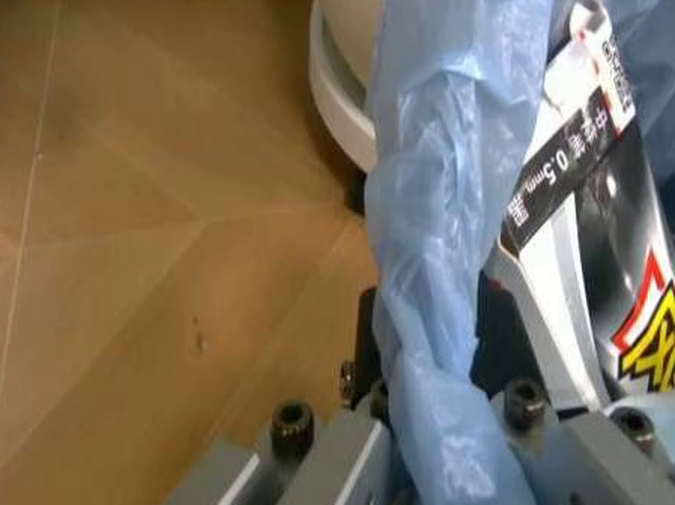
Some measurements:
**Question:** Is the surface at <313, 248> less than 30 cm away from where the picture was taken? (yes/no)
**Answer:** No

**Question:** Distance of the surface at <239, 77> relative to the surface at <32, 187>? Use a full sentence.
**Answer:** The vector from the surface at <32, 187> to the surface at <239, 77> has a length of 28.5 cm.

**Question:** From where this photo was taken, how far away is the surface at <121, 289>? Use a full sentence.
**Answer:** Relative to the camera, the surface at <121, 289> sits at a depth of 58.3 cm.

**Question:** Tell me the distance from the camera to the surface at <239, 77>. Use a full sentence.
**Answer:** The surface at <239, 77> appears at a camera distance of 74.7 cm.

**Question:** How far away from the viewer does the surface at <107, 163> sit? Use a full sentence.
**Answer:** The image puts the surface at <107, 163> at a depth of 66.6 cm.

